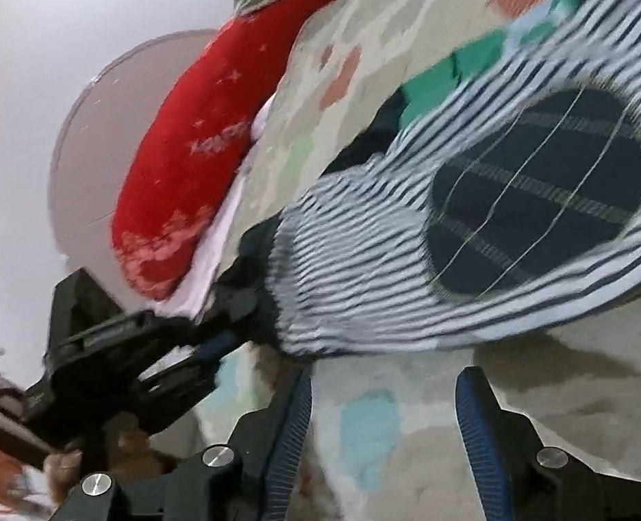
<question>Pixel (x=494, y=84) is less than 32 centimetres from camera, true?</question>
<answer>yes</answer>
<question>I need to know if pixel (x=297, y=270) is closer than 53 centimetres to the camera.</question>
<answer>yes</answer>
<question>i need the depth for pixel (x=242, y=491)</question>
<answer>approximately 7.3 centimetres</answer>
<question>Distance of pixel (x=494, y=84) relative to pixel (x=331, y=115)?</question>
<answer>approximately 27.4 centimetres</answer>
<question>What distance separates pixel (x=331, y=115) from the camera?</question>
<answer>approximately 41.9 centimetres</answer>
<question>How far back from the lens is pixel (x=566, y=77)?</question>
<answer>approximately 12.7 centimetres</answer>
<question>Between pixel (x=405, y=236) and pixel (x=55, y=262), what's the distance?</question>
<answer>approximately 169.4 centimetres</answer>
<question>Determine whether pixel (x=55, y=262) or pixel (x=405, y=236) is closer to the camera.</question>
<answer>pixel (x=405, y=236)</answer>
